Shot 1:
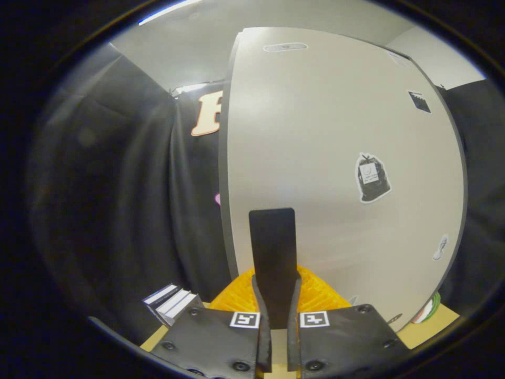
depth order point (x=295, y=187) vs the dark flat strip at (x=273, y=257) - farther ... Point (x=295, y=187).
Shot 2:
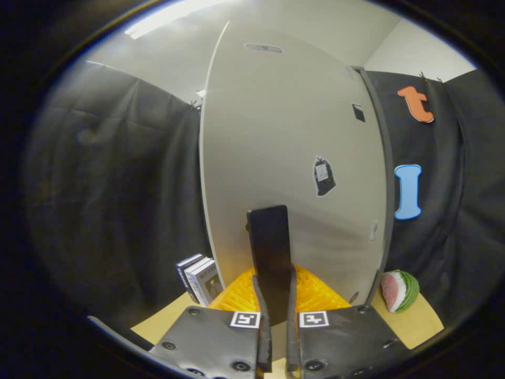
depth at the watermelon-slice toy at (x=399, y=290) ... 33.9 centimeters.
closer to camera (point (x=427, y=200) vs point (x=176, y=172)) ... Point (x=427, y=200).
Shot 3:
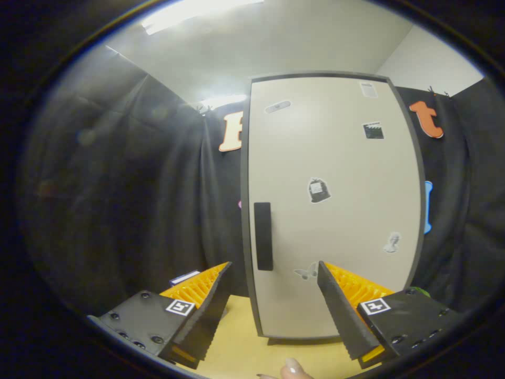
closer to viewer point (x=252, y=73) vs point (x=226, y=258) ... Point (x=226, y=258).
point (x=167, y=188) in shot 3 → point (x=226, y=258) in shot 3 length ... 54.2 centimeters.
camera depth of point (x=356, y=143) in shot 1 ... 14.3 centimeters.
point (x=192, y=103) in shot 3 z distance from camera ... 96.2 centimeters.
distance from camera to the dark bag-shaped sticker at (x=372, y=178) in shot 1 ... 14.0 centimeters.
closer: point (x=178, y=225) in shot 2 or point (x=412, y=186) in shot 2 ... Point (x=412, y=186) in shot 2.
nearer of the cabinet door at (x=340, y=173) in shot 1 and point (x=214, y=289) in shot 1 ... The cabinet door at (x=340, y=173) in shot 1.
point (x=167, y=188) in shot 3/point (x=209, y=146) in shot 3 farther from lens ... Point (x=209, y=146) in shot 3.
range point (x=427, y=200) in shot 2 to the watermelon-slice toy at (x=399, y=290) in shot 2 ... 51.6 centimeters.
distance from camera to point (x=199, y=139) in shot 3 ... 105.1 centimeters.
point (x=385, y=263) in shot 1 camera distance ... 13.3 centimeters.
